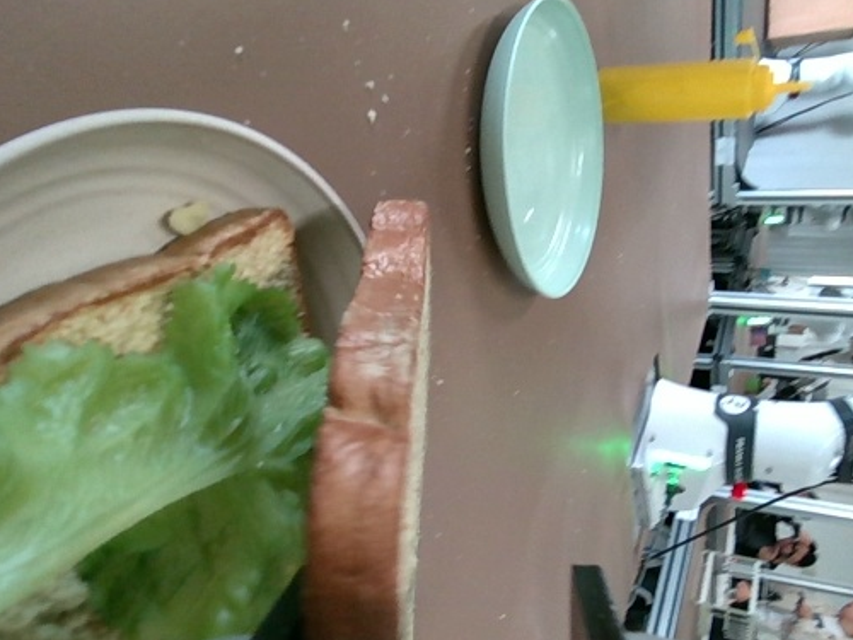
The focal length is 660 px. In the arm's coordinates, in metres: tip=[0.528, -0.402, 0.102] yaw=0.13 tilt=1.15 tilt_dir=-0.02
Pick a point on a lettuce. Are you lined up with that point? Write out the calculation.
Lettuce: pixel (147, 477)
Going straight down, the gripper lands at: (281, 551)
Offset right in the picture ≈ -0.031 m
Offset up in the picture ≈ 0.033 m
Picture right, in the arm's axes = (cos(yaw), sin(yaw)) = (cos(0.13), sin(0.13)) = (0.992, 0.130)
Picture up, in the arm's axes = (-sin(yaw), cos(yaw)) = (-0.130, 0.992)
Move = offset right × picture right + offset up × picture up = -0.031 × (0.992, 0.130) + 0.033 × (-0.130, 0.992) = (-0.035, 0.029) m
New position = tip + move = (0.528, -0.402) + (-0.035, 0.029) = (0.493, -0.373) m
Length of the move = √((-0.035)² + 0.029²) = 0.045 m
Lined up (within 0.02 m)? 0.045 ≥ 0.02, so no
